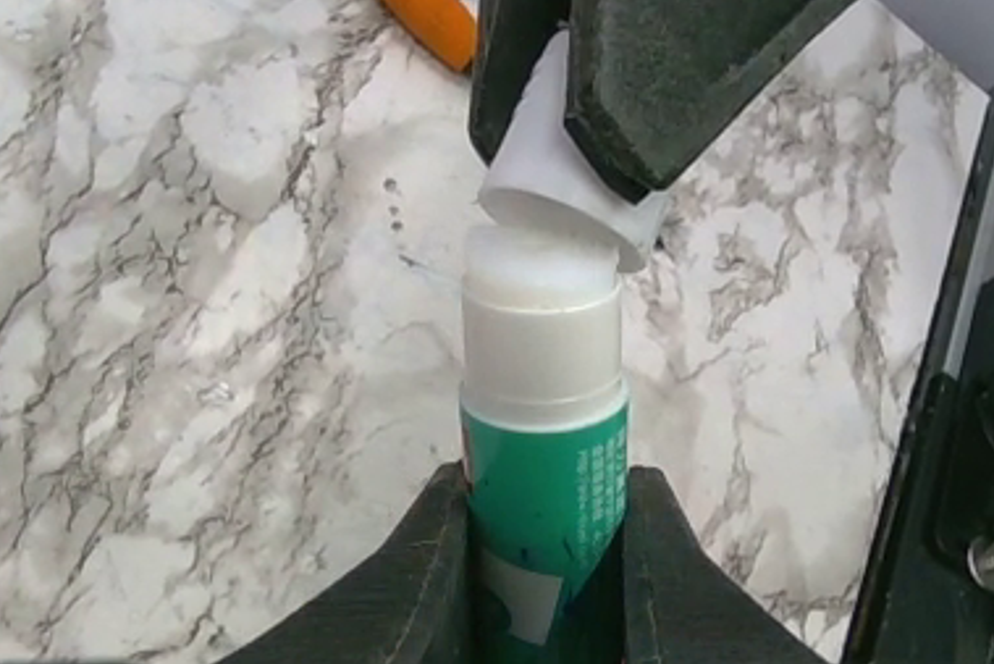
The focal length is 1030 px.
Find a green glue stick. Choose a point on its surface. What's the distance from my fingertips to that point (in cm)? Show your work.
Where the fingertips would meet: at (557, 492), depth ≈ 14.9 cm
Green glue stick: at (546, 402), depth ≈ 10.8 cm
Forward = object depth - fingertip depth = 10.8 - 14.9 = -4.1 cm
Right of the fingertips ≈ 0.1 cm
Down from the fingertips ≈ -1.5 cm
Total distance = √(forward² + right² + down²) = √((-4.1)² + 0.1² + (-1.5)²) = 4.4 cm
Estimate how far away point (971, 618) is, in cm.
49.5
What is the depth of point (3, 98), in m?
0.368
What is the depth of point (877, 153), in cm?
61.9
